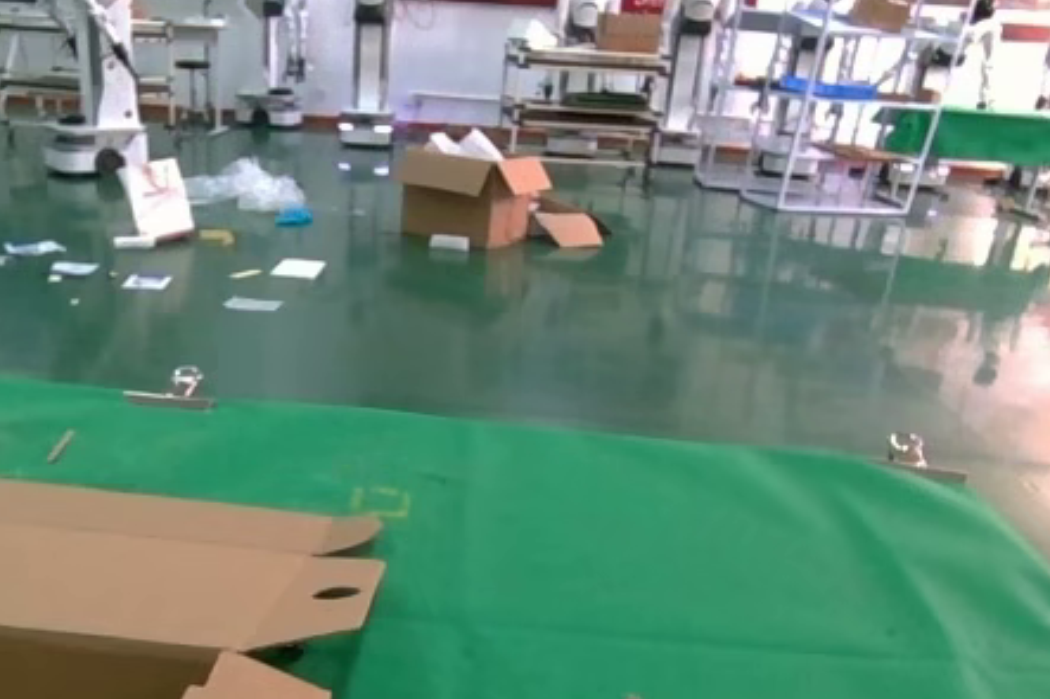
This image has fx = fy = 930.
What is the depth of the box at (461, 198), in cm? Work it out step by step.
Real size ≈ 55.1 cm
Edge pixels: (403, 193), (528, 204)
Size in the image = √((528 - 403)² + (204 - 193)²) = 125 px
Distance = focal length × real size / size in the image = 930 × 55.1 / 125 = 409.9 cm
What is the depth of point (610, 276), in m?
3.778
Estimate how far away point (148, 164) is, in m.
3.717
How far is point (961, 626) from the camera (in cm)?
53.2
